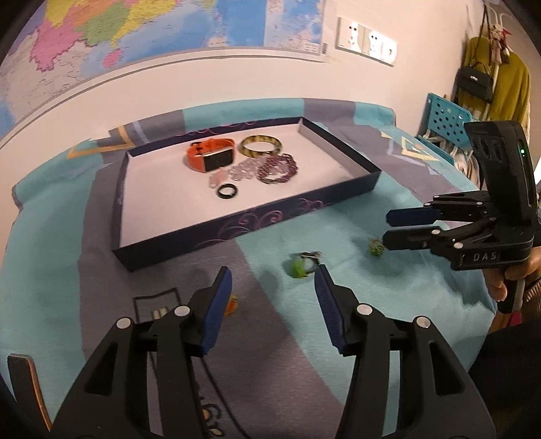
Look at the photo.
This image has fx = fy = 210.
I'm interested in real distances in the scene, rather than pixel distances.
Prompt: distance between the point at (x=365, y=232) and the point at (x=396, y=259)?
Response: about 4.4 cm

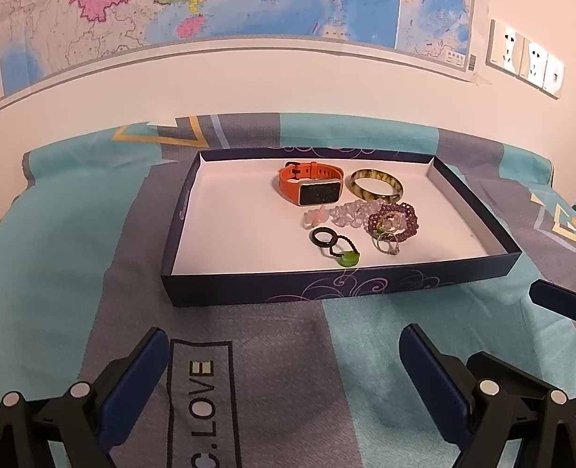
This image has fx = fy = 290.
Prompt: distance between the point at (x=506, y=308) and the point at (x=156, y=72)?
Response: about 47.9 cm

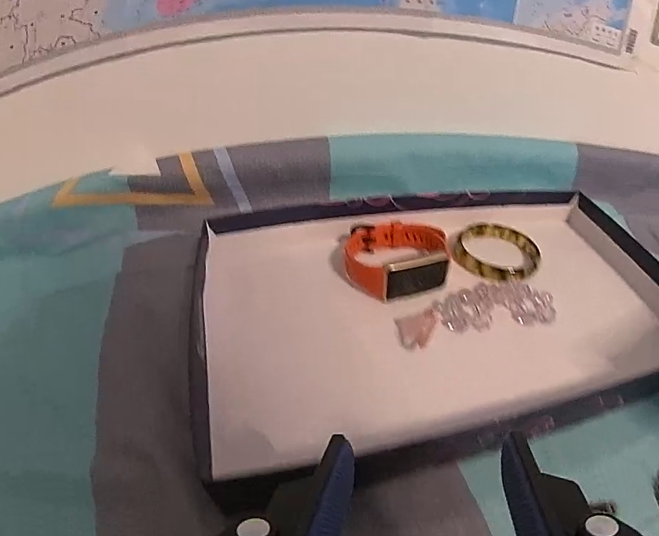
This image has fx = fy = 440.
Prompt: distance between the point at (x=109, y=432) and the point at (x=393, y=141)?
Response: about 30.5 cm

